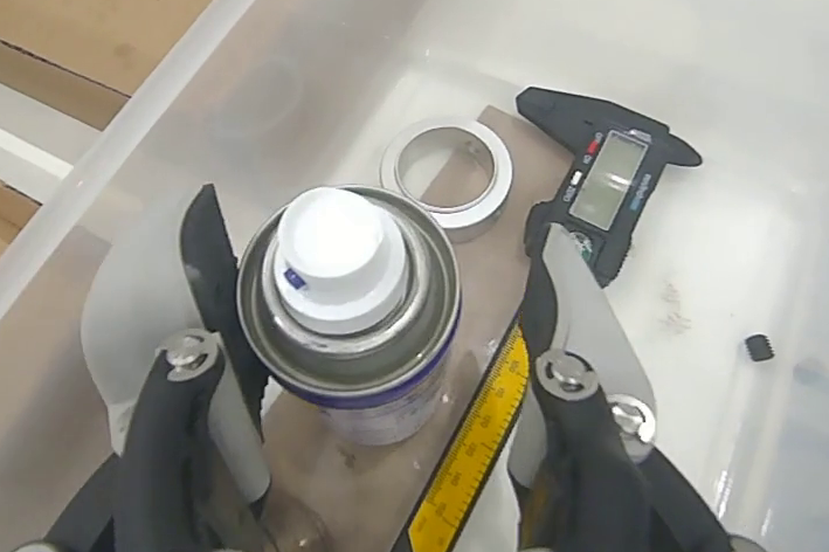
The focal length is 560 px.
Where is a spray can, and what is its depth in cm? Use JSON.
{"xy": [347, 295], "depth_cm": 9.6}
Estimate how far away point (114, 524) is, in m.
0.08
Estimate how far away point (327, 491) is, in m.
0.18
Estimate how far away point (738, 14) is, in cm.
17.1
